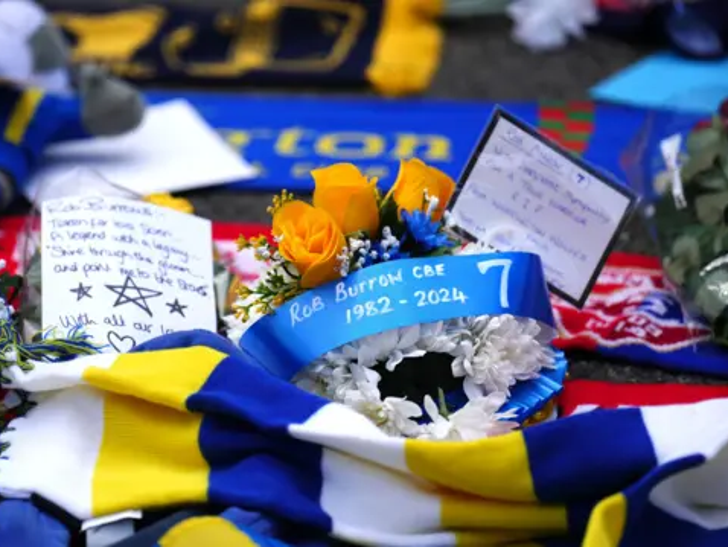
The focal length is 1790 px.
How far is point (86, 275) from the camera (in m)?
1.422
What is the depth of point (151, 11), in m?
2.356
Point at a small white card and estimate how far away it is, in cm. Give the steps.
Pixel: (157, 154)
Endpoints: (44, 160), (236, 151)
Apparent size = √((236 − 44)² + (160 − 151)²) = 192 px
Real size ≈ 20.7 cm
Distance from the camera = focal length × real size ÷ apparent size = 1790 × 20.7 ÷ 192 = 193.0 cm
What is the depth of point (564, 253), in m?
1.489
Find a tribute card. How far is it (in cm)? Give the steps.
Pixel: (541, 204)
Endpoints: (474, 151), (605, 256)
Apparent size = √((605 − 474)² + (256 − 151)²) = 168 px
Real size ≈ 13.9 cm
Distance from the camera = focal length × real size ÷ apparent size = 1790 × 13.9 ÷ 168 = 148.1 cm
